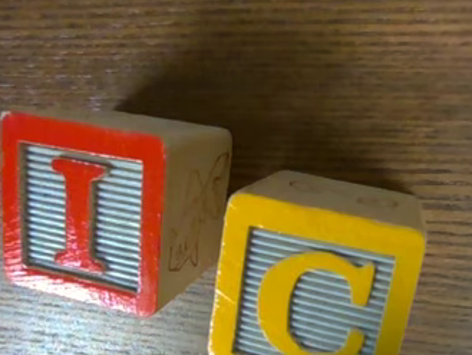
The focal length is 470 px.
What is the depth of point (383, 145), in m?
0.092
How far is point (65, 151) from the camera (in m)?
0.074
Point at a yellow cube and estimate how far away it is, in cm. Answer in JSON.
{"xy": [323, 234], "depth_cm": 6.9}
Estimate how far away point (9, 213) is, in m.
0.079
